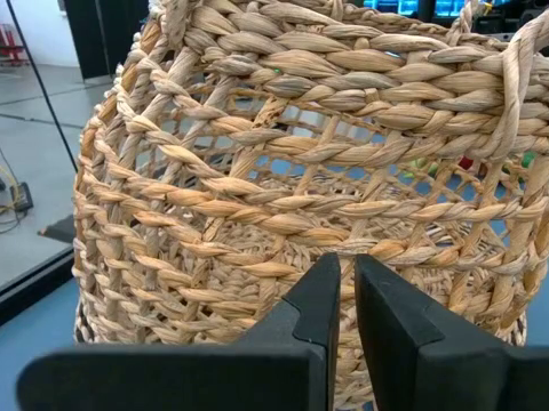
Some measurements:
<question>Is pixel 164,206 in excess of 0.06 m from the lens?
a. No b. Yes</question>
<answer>b</answer>
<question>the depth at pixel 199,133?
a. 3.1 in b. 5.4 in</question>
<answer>b</answer>
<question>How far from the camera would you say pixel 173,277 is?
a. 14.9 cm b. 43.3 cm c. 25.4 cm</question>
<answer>a</answer>
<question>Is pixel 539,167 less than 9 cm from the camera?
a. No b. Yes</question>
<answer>a</answer>
